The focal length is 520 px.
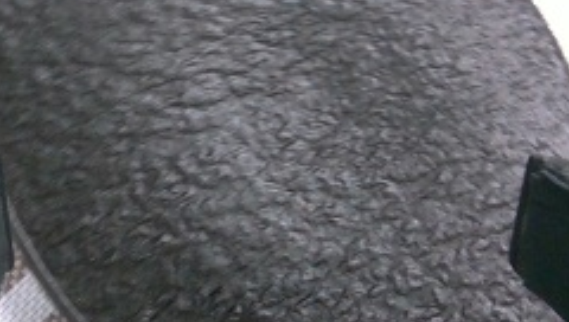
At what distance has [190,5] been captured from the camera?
15.7 cm

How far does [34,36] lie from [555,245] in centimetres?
11.8

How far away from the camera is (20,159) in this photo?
108mm

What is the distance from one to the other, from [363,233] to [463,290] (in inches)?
1.35

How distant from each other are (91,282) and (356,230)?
0.265 feet

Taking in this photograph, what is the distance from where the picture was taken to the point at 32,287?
12.1 cm

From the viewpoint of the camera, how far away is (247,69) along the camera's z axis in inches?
6.34

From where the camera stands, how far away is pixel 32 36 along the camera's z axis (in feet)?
0.39

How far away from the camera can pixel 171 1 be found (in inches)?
6.05

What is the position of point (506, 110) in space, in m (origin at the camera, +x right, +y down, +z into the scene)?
(0.080, -0.019, 0.201)

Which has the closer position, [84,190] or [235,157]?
[84,190]

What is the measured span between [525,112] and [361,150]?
0.235ft

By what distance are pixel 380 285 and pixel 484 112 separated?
3.26 inches

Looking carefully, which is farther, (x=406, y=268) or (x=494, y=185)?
(x=494, y=185)

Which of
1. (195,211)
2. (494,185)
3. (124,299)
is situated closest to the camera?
(124,299)

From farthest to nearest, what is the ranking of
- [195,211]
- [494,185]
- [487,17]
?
1. [487,17]
2. [494,185]
3. [195,211]

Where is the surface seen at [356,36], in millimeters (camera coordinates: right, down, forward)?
(25, -45, 188)

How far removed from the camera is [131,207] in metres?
0.12

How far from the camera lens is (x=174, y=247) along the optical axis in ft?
0.41

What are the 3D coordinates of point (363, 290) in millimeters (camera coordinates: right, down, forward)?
(21, 36, 151)

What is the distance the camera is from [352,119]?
0.17 meters

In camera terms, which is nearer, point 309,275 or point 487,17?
point 309,275

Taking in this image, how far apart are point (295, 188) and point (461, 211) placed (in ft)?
0.19
